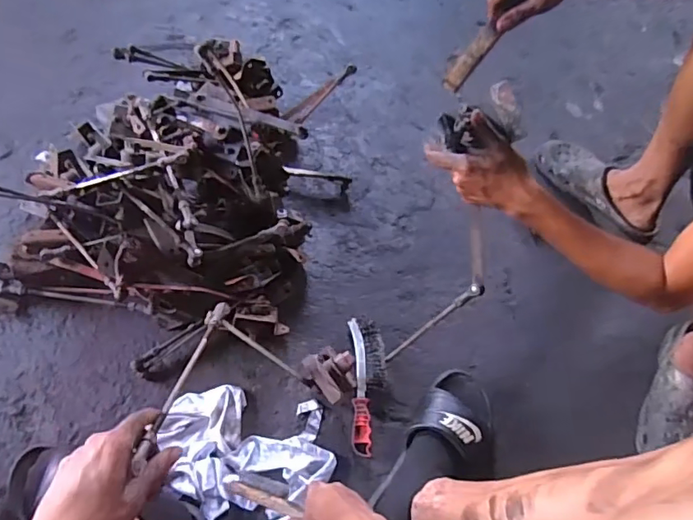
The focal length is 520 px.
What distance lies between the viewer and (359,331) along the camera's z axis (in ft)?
2.977

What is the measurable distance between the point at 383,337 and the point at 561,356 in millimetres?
371

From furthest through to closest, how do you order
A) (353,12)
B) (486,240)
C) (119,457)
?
(353,12), (486,240), (119,457)

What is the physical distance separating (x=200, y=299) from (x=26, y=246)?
0.295 metres

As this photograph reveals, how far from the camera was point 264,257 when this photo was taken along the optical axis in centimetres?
87.6

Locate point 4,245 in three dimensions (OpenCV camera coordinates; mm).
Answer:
(-634, -26, 909)

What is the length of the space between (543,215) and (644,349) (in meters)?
0.462

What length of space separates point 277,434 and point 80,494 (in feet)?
1.411

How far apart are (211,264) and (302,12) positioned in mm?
836

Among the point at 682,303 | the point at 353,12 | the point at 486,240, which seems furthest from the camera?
the point at 353,12

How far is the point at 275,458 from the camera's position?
2.641ft

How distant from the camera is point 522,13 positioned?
0.747m

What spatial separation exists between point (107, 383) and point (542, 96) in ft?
3.764

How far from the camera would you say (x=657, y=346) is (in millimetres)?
992

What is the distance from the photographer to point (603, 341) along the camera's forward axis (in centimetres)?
101.2

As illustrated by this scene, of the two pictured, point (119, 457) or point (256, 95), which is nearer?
point (119, 457)

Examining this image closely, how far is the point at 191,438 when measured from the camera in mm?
786

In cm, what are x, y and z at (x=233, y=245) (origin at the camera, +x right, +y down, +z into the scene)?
(-19.3, -2.4, 86.2)

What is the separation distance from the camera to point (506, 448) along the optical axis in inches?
41.15

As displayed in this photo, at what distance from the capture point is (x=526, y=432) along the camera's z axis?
1.049m

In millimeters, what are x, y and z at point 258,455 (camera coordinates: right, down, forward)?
(-138, 304, 804)

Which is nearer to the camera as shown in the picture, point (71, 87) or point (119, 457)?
point (119, 457)

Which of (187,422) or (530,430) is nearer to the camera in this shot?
(187,422)
